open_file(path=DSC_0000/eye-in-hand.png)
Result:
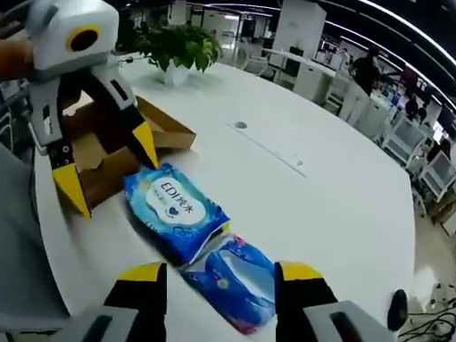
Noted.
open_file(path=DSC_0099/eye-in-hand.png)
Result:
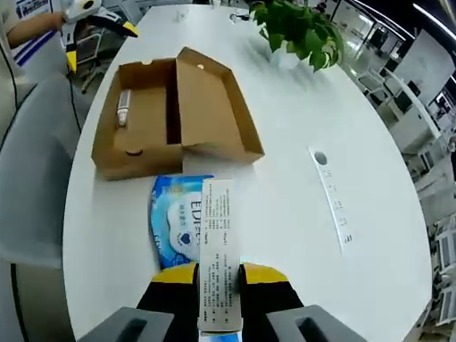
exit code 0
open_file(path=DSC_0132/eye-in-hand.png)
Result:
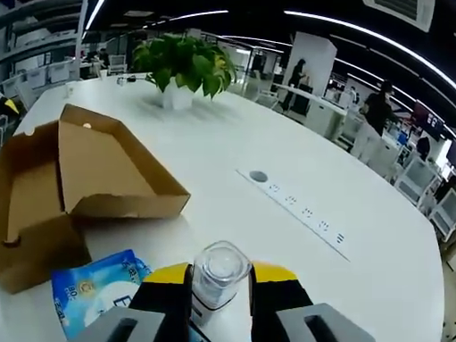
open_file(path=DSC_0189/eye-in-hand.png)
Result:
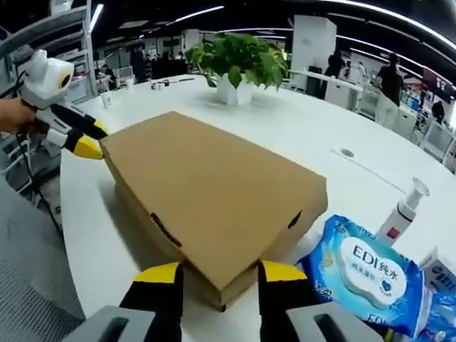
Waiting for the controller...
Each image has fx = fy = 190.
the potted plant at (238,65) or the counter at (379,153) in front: the counter
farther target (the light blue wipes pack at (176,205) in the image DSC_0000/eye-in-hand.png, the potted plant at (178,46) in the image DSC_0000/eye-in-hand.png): the potted plant
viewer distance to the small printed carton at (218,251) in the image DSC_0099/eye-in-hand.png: 11.7 centimetres
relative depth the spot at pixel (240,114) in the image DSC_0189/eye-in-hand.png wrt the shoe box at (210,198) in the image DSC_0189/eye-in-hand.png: 46.1 centimetres
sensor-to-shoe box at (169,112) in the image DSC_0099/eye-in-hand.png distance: 42.0 centimetres
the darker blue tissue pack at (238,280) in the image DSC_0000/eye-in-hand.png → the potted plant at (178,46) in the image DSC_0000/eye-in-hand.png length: 78.4 centimetres
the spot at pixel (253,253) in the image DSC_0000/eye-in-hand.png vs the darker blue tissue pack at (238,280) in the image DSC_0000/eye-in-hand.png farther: the spot at pixel (253,253) in the image DSC_0000/eye-in-hand.png
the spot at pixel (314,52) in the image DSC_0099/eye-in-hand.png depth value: 49.2 centimetres
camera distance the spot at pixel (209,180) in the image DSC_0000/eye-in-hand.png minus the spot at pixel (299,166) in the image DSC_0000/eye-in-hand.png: -8.1 centimetres
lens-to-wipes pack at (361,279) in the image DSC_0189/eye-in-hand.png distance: 12.8 centimetres
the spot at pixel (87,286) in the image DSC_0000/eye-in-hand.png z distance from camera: 18.8 centimetres
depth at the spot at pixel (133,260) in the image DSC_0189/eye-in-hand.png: 19.0 centimetres
